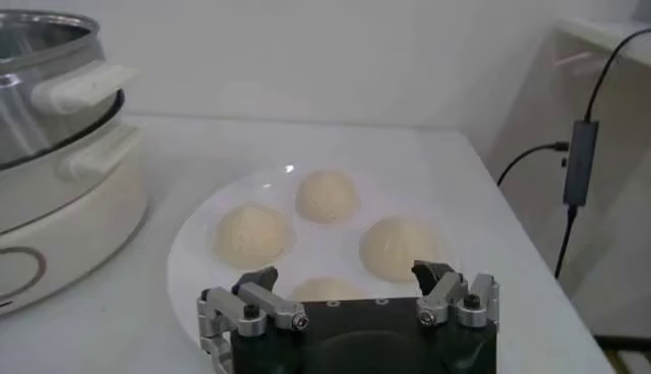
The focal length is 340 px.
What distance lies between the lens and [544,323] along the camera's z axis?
1.105 ft

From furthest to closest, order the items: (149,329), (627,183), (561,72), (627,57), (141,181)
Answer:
(627,183) > (561,72) > (627,57) > (141,181) > (149,329)

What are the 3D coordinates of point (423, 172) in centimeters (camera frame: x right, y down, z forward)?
(16.2, -3.6, 57.1)

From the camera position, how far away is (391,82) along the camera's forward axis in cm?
64.0

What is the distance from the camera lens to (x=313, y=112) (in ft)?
2.224

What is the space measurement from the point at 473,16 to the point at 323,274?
1.660ft

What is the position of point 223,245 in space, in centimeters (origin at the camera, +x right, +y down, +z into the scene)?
(-12.4, 6.1, 39.4)

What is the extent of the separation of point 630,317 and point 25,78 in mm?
1376

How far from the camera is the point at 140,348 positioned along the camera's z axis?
0.972 ft

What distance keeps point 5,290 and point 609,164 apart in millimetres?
968

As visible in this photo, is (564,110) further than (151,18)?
Yes

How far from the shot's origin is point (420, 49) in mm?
602

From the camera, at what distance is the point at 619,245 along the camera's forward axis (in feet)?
2.634

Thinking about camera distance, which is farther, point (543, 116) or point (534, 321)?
point (543, 116)

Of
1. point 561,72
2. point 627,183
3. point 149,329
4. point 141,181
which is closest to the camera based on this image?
point 149,329

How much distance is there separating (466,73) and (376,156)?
23.2cm

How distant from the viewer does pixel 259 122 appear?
70.0 centimetres

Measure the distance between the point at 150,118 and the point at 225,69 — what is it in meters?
0.203

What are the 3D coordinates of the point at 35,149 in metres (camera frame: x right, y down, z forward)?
(-0.246, -0.036, 0.278)

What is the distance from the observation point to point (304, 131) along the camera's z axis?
0.684 metres

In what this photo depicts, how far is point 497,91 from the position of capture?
0.647m

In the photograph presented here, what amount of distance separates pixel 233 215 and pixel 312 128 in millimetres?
328

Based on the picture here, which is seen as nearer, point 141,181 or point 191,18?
point 141,181
